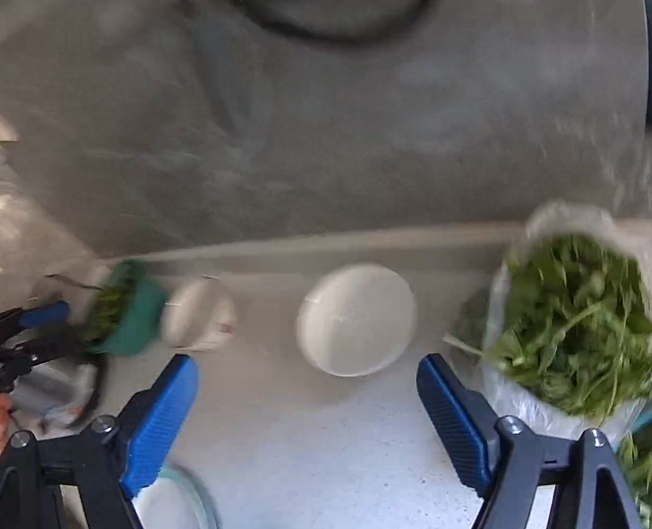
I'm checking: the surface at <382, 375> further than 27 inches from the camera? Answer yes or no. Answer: No
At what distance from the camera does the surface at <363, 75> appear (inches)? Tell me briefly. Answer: 8.1 inches.
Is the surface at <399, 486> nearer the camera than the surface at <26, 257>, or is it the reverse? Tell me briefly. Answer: Should be the surface at <399, 486>.
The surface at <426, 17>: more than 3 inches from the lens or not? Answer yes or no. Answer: Yes
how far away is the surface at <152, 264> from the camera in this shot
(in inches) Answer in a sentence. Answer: The camera is 22.6 inches from the surface at <152, 264>.
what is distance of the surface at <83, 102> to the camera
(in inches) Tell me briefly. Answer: Looks like 10.3 inches.
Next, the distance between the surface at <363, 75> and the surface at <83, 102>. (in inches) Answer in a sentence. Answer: They're about 12.3 inches apart.
